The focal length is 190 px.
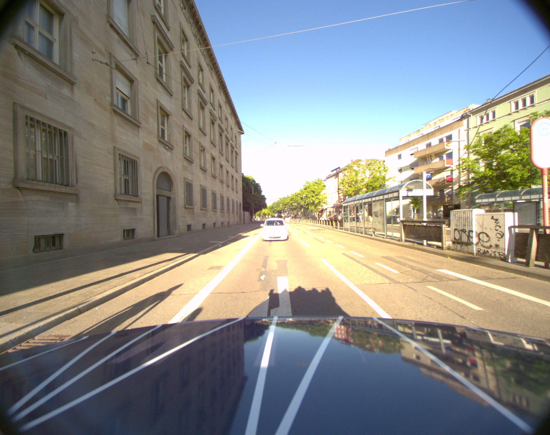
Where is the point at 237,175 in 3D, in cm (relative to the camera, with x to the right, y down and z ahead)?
(-731, -836, 3695)

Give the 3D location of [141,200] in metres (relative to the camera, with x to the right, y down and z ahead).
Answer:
(-7.42, -1.07, 10.67)

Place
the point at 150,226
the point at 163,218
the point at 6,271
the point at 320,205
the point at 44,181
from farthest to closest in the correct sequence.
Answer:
the point at 320,205 > the point at 163,218 > the point at 150,226 > the point at 44,181 > the point at 6,271

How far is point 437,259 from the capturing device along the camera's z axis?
673cm

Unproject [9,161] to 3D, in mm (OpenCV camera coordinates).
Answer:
(-7479, -1622, 5417)

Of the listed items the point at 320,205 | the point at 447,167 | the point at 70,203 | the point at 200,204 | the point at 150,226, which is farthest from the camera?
the point at 320,205

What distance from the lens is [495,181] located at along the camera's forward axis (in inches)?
823

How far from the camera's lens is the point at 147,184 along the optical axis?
1115 centimetres

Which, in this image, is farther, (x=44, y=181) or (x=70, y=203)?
(x=70, y=203)

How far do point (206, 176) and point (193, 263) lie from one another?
14.9 m

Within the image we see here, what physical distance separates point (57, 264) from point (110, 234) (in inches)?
90.5

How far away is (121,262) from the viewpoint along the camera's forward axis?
22.9 feet

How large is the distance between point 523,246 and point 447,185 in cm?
3408

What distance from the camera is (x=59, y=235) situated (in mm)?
6626

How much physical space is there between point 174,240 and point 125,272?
24.1 ft

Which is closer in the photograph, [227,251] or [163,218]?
[227,251]

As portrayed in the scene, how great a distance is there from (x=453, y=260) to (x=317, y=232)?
490 inches

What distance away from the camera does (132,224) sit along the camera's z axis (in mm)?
9937

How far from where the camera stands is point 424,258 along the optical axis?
280 inches

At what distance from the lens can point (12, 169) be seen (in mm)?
5444

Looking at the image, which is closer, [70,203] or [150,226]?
[70,203]

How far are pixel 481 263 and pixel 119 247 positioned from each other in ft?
45.3

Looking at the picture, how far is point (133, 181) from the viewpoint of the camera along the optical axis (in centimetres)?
1014
